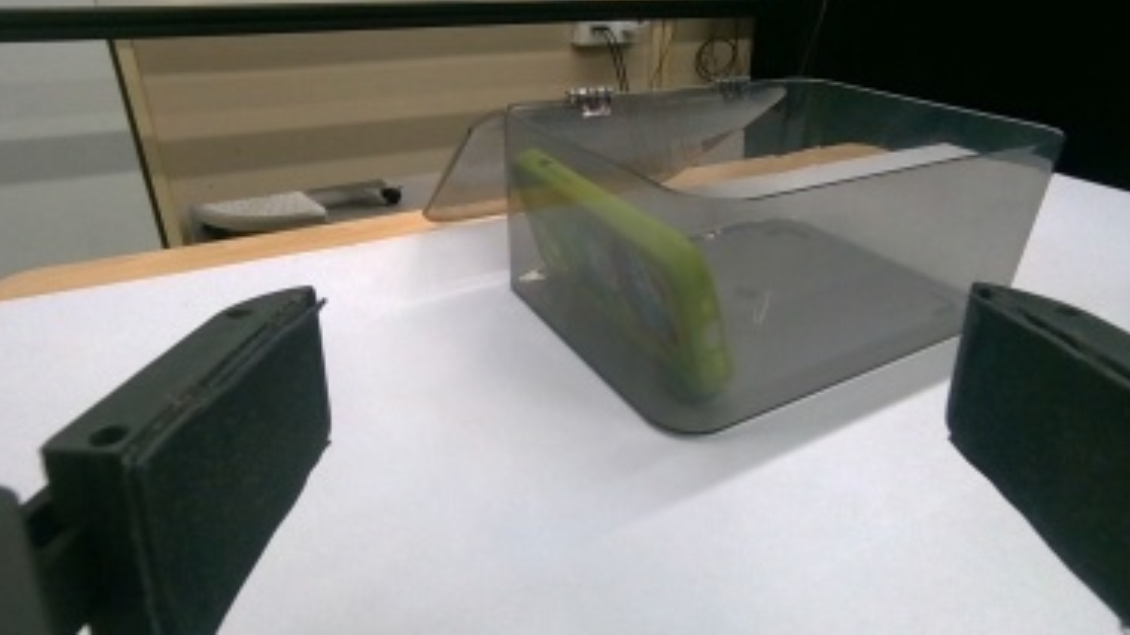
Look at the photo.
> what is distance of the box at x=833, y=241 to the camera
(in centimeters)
~24.2 centimeters
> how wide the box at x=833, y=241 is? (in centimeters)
~25.5 centimeters
